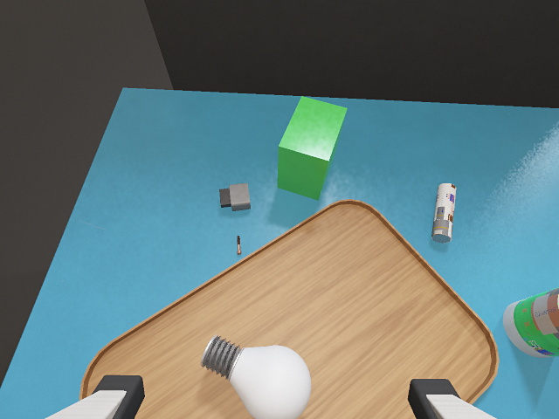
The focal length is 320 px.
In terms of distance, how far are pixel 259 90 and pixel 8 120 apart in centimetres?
166.6

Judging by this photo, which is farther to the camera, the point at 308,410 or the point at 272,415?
the point at 308,410

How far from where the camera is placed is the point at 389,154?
1.265 feet

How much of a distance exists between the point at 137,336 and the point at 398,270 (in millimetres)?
248

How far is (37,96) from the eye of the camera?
1.709 m

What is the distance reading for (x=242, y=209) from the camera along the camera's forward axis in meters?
0.339

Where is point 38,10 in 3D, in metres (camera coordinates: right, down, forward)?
(-1.580, -1.310, 2.091)

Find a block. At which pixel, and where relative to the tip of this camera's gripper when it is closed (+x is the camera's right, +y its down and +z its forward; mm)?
(309, 147), offset (29, -106, 213)

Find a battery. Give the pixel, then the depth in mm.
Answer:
(444,213), 327 mm

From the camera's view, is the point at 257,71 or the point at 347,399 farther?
the point at 257,71

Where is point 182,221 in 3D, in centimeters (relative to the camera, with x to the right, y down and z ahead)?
(-10.3, 1.2, 33.6)

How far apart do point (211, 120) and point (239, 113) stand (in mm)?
37

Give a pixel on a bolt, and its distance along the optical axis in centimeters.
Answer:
(238, 245), 32.0 centimeters

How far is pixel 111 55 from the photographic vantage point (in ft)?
6.189

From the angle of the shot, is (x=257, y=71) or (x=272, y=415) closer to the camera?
(x=272, y=415)

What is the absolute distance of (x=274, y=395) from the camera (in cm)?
21.3

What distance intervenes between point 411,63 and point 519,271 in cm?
42.4

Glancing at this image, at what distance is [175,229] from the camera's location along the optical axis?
331 millimetres

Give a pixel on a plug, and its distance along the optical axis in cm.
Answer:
(235,197), 33.4 cm

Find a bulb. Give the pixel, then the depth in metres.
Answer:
(262, 377), 0.219 metres

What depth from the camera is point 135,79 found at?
5.869ft

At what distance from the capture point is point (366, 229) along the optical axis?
33.3cm

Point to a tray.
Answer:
[319,311]
